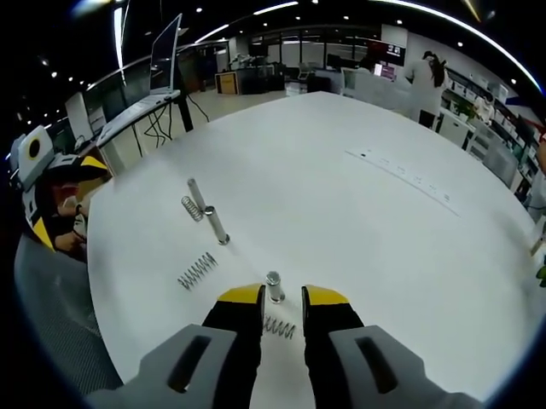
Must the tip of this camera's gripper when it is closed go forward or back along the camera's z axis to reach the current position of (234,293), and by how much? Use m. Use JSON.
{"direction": "back", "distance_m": 0.033}

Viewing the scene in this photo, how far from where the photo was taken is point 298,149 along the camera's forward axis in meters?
0.376

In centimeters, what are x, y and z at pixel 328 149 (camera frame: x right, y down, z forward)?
(10.8, -13.1, 37.6)

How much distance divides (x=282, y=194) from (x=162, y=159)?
348 mm

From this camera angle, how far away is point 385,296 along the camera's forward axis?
0.163 metres

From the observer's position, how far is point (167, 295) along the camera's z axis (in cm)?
16.8

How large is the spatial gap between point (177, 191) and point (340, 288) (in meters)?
0.309

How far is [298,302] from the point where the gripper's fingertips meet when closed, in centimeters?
5.8

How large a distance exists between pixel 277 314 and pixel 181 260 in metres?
0.139

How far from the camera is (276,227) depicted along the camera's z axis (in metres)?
0.236

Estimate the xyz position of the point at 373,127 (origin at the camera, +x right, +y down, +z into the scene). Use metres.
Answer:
(0.304, -0.267, 0.494)

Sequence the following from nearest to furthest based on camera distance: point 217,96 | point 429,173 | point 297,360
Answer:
point 297,360, point 429,173, point 217,96

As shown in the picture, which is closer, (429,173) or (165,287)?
(165,287)

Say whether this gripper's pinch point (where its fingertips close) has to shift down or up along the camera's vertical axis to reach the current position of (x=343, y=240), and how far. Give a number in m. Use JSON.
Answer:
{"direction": "up", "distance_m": 0.021}

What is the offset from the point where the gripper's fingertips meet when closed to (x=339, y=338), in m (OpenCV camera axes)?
(0.019, -0.011, -0.072)

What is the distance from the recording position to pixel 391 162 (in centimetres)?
34.8

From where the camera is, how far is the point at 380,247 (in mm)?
208

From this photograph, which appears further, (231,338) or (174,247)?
(174,247)

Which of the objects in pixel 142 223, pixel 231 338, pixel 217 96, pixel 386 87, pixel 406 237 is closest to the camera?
pixel 231 338

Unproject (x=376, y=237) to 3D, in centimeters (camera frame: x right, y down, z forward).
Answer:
(13.1, 3.9, 21.9)

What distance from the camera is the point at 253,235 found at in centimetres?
22.9

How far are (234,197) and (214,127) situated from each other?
0.353 m

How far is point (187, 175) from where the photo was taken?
0.328 meters

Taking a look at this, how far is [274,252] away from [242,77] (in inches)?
200.67

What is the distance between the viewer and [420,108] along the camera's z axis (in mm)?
750

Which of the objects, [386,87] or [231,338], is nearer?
[231,338]

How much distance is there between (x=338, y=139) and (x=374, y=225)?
0.885 feet
